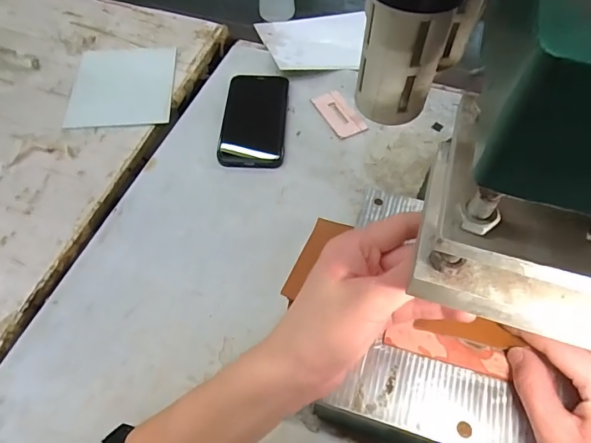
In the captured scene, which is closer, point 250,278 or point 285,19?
point 250,278

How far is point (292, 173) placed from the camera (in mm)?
501

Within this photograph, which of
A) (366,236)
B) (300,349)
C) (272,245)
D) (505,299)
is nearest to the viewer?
(505,299)

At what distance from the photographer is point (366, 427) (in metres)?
0.355

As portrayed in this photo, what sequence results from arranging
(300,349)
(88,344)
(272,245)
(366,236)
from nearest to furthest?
1. (300,349)
2. (366,236)
3. (88,344)
4. (272,245)

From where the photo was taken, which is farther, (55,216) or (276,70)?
(276,70)

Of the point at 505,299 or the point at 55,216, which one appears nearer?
the point at 505,299

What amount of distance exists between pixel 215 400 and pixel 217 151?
0.315m

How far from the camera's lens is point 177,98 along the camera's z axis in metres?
0.560

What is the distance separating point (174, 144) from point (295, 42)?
0.799 ft

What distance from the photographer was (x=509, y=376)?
29.9 cm

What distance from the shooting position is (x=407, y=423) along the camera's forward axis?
0.932 feet

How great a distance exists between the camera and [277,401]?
0.254 m

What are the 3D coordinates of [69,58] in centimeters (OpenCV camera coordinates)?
(-30.5, -21.9, 59.1)

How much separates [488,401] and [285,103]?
396mm

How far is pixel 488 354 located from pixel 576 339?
102 millimetres

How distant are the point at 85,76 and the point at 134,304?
34.1 centimetres

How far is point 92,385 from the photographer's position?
1.193 ft

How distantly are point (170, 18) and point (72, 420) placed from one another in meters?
0.542

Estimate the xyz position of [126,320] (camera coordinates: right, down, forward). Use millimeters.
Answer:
(-153, 90, 397)

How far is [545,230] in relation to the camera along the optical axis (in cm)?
19.0

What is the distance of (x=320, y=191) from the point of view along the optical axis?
0.493 meters

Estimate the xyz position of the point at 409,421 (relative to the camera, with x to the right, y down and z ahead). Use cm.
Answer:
(7.4, 13.0, 28.5)
